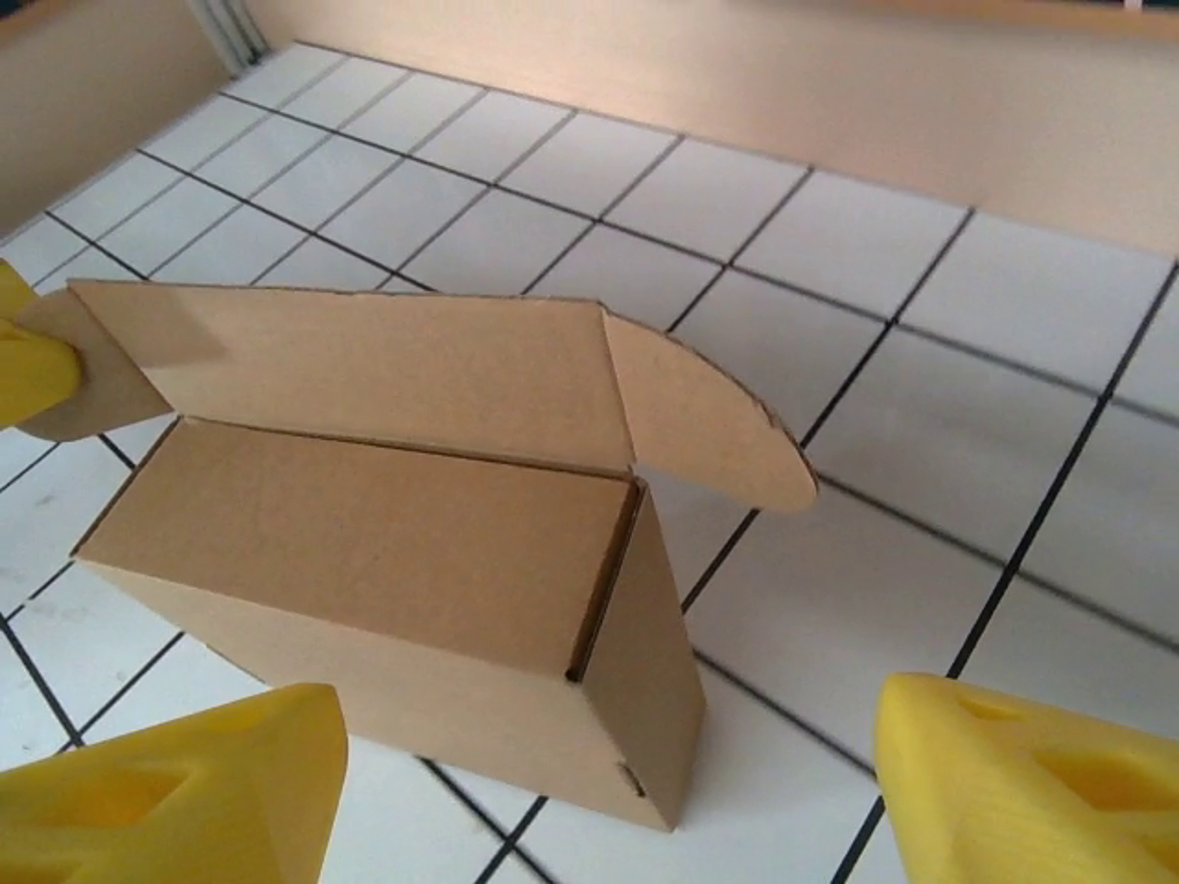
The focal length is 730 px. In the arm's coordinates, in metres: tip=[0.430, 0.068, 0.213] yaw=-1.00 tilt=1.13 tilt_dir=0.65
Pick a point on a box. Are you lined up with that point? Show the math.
Box: at (391, 505)
Going straight down, the gripper lands: below the picture
Error right in the picture ≈ -0.060 m
Error up in the picture ≈ 0.069 m
Picture right, in the arm's axes = (cos(yaw), sin(yaw)) = (cos(-1.00), sin(-1.00)) = (0.540, -0.841)
Picture up, in the arm's axes = (-sin(yaw), cos(yaw)) = (0.841, 0.540)
Move = error right × picture right + error up × picture up = -0.060 × (0.540, -0.841) + 0.069 × (0.841, 0.540) = (0.026, 0.088) m
New position = tip + move = (0.430, 0.068) + (0.026, 0.088) = (0.456, 0.156) m
Length of the move = √(0.026² + 0.088²) = 0.092 m
Lined up (within 0.02 m)? 0.092 ≥ 0.02, so no
